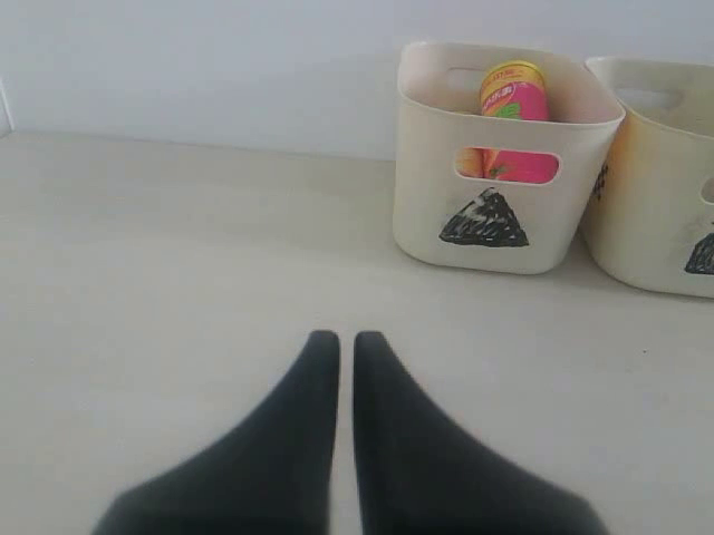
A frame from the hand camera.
(1) Which is the far one, pixel <59, 159> or pixel <629, 392>? Answer in a sentence.
Solution: Depth comparison of pixel <59, 159> and pixel <629, 392>: the farther is pixel <59, 159>.
(2) Which one is more distant from the lens: pixel <461, 62> or pixel <614, 281>? Answer in a sentence.
Solution: Of pixel <461, 62> and pixel <614, 281>, the one sitting further away is pixel <461, 62>.
(3) Between pixel <59, 159> and pixel <664, 145>, what's the distance? Tell me briefly.
Solution: Straight-line distance, pixel <59, 159> to pixel <664, 145>: 23.8in.
(4) Distance from camera to pixel <488, 373>: does it exceed 30in?
Solution: no
(5) Has pixel <300, 351> got more than 9in of space between it and the camera?
Solution: yes
(6) Is pixel <664, 145> out past 30in from the camera?
Solution: no
(7) Distance, pixel <614, 281> to pixel <488, 373>? Answer in a sentence.
Solution: In the real scene, pixel <614, 281> and pixel <488, 373> are separated by 7.2in, point to point.
